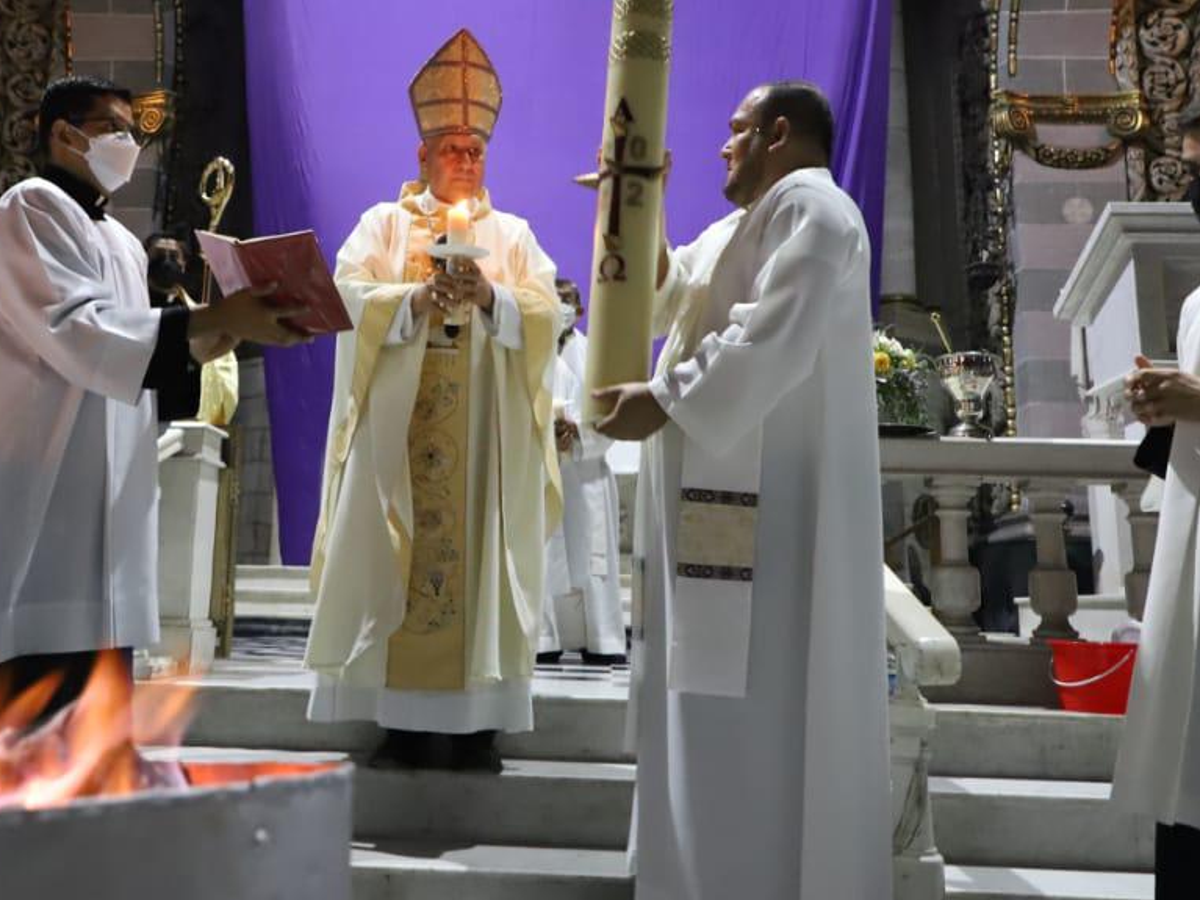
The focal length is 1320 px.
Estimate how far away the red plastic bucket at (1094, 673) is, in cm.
396.3
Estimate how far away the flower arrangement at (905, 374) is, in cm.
465.6
